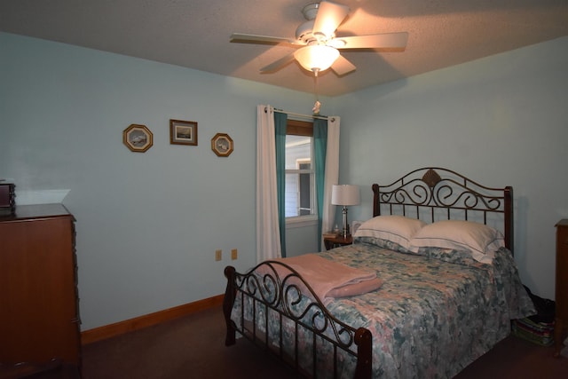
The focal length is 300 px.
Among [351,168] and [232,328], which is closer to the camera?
[232,328]

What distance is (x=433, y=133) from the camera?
3359 mm

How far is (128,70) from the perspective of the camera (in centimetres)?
284

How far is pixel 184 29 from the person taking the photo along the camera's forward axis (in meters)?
2.33

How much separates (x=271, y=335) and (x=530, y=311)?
2184 mm

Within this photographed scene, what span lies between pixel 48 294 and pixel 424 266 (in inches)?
106

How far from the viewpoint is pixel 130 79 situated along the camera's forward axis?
2.85 meters

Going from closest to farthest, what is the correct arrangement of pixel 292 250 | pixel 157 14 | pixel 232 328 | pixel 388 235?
1. pixel 157 14
2. pixel 232 328
3. pixel 388 235
4. pixel 292 250

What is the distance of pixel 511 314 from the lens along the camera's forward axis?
252cm

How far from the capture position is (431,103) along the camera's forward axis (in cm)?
336

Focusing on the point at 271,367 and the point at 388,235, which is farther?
the point at 388,235

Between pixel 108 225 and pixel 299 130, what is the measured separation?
2543 mm

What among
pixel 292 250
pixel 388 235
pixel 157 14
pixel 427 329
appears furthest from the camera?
pixel 292 250

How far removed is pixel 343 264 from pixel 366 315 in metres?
0.92

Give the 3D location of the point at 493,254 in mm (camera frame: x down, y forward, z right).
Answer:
(537, 2510, 1739)

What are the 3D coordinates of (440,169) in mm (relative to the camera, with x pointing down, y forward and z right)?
(-212, 3295, 1704)

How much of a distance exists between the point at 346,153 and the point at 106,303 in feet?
11.0

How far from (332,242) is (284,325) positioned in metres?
1.95

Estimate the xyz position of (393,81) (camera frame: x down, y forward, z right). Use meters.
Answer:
(-1.31, 3.68, 1.33)

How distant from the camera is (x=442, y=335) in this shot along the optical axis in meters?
1.85

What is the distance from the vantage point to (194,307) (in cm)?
325

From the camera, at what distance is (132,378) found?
2.18 metres

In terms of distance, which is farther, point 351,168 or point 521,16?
point 351,168
